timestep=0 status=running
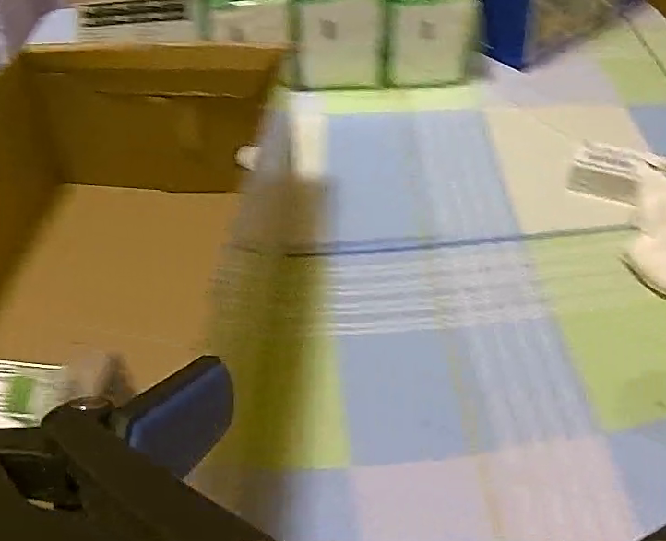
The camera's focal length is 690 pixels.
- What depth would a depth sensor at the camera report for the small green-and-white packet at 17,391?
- around 0.366 m
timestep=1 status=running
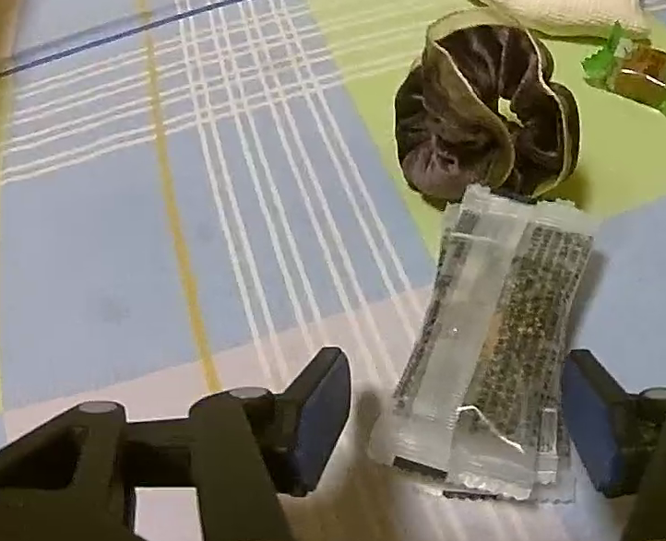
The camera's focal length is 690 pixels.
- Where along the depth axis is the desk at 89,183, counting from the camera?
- around 0.251 m
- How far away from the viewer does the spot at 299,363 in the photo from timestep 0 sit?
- around 0.427 m
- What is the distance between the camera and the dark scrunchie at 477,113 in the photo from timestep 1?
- around 0.185 m
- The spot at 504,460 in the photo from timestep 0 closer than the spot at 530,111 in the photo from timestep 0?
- yes
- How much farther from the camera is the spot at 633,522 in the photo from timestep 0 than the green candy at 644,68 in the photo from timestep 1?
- 0.093 m
